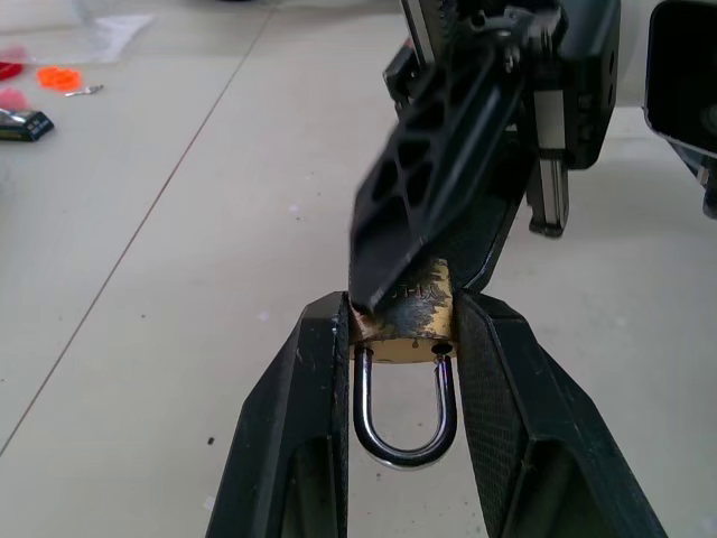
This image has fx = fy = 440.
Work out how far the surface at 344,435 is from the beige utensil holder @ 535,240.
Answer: This photo doesn't show any beige utensil holder.
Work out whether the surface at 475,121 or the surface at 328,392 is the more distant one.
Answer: The farther one is the surface at 475,121.
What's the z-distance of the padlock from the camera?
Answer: About 8.7 centimetres from the camera.
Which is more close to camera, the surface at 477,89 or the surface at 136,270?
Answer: the surface at 477,89
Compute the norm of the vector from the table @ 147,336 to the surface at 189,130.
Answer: Around 21.3 centimetres, point to point.
